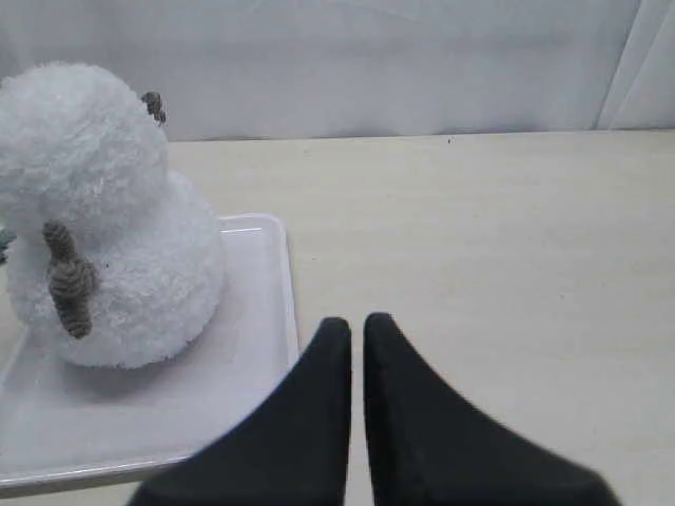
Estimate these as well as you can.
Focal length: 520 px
Q: What's the z-distance of the surface at x=551, y=202 from the camera, in inches?
A: 21.5 inches
Q: Is the camera more than 30 inches away from the surface at x=291, y=261?
A: no
Q: Estimate depth: the surface at x=128, y=222. (in inches)
A: 11.4 inches
Q: Does the surface at x=526, y=320 lie beyond 30 inches of the camera?
A: no
Q: I'd like the distance from the camera to the surface at x=171, y=434. (in inches)
A: 12.5 inches
